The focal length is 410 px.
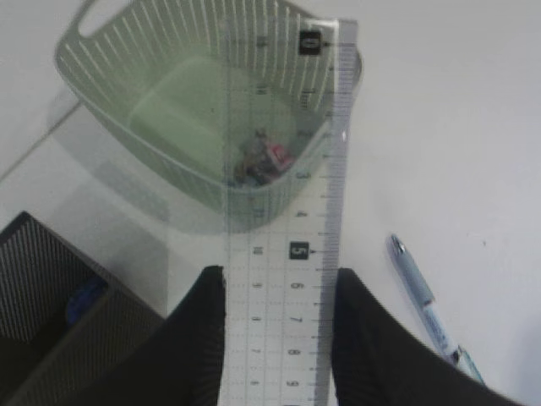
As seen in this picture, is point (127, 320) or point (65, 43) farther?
point (65, 43)

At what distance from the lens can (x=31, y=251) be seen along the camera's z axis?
0.828ft

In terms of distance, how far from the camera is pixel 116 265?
13.22 inches

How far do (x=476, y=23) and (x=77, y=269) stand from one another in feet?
1.438

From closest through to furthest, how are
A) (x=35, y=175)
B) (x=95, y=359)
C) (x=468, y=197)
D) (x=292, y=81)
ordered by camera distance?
(x=292, y=81) < (x=95, y=359) < (x=468, y=197) < (x=35, y=175)

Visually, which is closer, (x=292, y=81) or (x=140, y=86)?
(x=292, y=81)

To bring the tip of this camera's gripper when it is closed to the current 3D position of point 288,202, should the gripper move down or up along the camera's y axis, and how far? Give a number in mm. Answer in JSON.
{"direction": "up", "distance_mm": 28}

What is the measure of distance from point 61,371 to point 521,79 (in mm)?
441

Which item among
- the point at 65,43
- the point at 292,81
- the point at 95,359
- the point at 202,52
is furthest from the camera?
the point at 202,52

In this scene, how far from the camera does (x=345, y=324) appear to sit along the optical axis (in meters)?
0.092

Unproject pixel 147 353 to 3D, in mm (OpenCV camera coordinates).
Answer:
(-22, 30, 76)

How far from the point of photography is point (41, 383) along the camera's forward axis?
0.683 feet

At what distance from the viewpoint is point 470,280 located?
319mm

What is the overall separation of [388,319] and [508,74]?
15.64 inches

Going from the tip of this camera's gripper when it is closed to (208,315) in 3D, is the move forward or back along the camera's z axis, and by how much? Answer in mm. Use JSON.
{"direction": "back", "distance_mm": 29}

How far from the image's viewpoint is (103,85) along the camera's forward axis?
0.364 metres

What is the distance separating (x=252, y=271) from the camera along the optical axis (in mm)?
109

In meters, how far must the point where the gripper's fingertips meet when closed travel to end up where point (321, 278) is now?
0.018

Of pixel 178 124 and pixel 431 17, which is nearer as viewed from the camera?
pixel 178 124

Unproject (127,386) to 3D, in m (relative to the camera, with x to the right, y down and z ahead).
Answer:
(-0.023, 0.031, 0.066)

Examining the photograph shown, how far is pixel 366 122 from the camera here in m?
0.385

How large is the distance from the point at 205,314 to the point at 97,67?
0.322 metres

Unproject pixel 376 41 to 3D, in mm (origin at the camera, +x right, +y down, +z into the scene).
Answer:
(107, -150, 427)

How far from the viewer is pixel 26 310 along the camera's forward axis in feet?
0.912

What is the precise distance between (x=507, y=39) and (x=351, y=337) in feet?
1.458

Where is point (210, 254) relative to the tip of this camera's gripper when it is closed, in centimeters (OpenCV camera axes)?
(-5.1, 2.1, 21.5)

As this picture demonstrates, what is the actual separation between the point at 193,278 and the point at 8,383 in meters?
0.135
